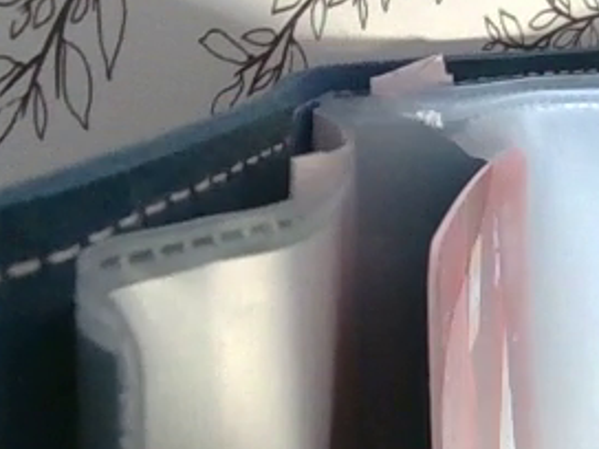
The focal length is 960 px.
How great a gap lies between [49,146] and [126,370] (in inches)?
0.96

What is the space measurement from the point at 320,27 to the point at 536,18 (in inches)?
1.43

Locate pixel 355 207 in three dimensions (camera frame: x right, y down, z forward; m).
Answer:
(0.006, -0.002, 0.102)

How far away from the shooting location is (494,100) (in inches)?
4.33

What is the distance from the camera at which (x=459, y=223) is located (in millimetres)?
102

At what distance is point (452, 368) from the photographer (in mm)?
103

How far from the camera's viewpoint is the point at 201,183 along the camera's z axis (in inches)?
3.76

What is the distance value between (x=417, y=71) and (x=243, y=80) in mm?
23

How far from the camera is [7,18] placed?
8.5 centimetres

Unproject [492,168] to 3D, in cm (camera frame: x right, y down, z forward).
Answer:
(2.3, -0.6, 10.9)

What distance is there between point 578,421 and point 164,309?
75 millimetres

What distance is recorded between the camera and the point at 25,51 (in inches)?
3.38

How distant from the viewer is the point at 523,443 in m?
0.124

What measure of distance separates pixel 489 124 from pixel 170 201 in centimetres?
4.0

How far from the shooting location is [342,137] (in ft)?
0.333

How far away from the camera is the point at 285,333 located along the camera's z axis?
82mm

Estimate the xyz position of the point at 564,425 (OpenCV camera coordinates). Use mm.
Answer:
(37, 28, 127)

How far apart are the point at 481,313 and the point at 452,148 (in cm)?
2.0
